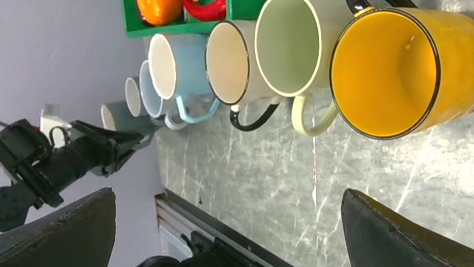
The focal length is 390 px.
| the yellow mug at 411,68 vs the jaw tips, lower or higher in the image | higher |
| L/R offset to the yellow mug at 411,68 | 15 cm right |
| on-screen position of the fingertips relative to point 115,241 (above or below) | above |
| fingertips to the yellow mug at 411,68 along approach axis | 18 cm |
